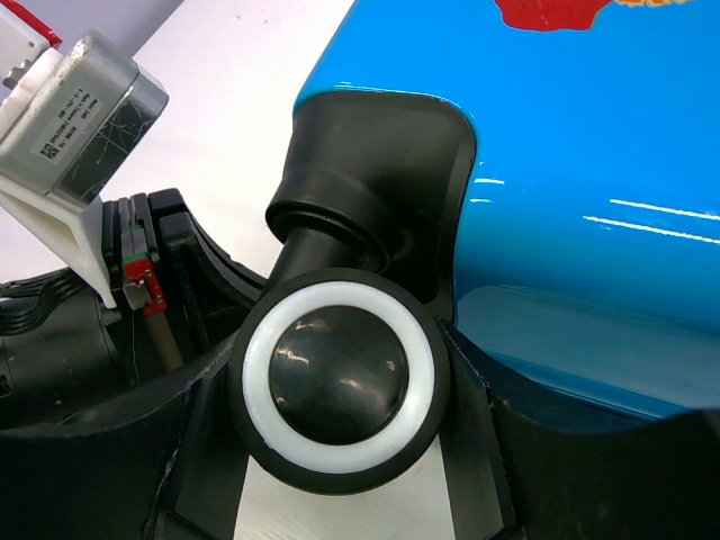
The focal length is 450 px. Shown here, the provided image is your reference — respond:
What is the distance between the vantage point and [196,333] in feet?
0.57

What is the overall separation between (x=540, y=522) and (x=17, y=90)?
0.514 ft

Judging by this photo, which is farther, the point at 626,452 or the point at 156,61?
the point at 156,61

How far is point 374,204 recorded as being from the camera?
0.419 ft

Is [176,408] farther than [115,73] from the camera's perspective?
No

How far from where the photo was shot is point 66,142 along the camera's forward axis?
0.429ft

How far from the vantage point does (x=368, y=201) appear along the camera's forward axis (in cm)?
12.7

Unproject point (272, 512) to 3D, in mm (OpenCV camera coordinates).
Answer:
(-60, 164, 298)

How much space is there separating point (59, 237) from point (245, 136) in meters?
0.37

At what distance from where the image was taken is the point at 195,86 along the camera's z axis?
1.853 ft

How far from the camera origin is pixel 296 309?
10.5 centimetres

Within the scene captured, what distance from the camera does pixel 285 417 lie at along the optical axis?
0.10 metres

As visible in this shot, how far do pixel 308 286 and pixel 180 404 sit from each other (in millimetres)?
40

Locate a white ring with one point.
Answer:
(336, 377)

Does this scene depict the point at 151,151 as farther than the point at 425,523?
Yes

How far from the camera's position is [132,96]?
132 mm

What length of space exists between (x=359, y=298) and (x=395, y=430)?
0.101ft

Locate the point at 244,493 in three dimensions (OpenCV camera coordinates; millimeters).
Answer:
(-82, 156, 309)
